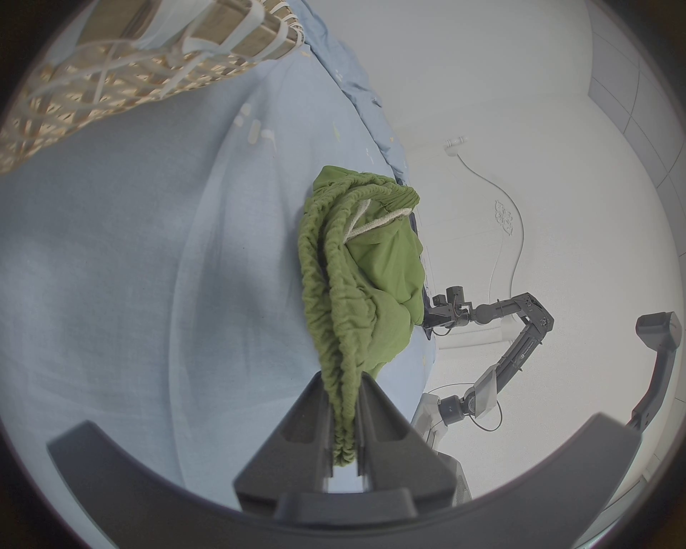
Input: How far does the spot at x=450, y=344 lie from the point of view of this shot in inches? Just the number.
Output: 35.1
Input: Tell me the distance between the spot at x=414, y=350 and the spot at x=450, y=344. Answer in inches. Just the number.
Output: 24.0
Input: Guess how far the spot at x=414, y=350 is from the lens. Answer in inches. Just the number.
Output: 18.0
